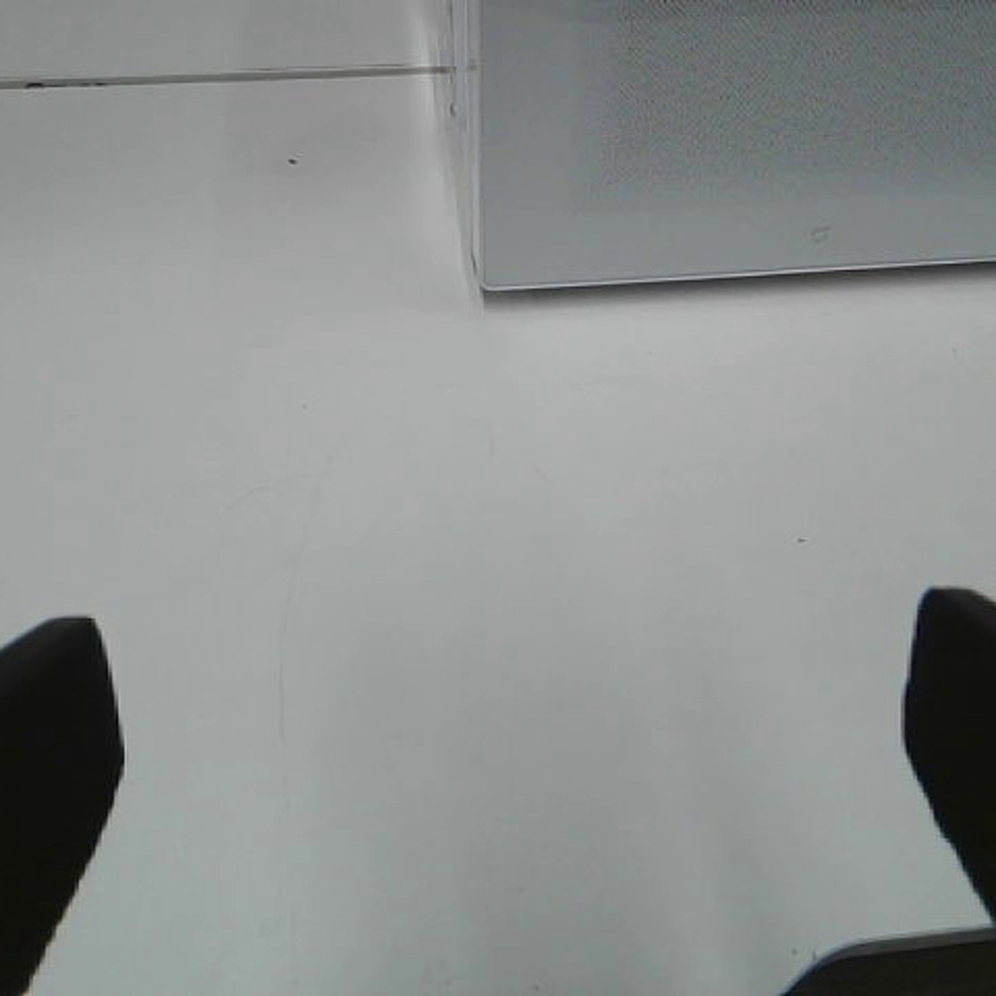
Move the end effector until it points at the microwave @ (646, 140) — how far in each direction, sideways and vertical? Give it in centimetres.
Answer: Right: 6.8 cm / up: 3.9 cm.
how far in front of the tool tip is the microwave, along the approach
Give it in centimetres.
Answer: 40.0 cm.
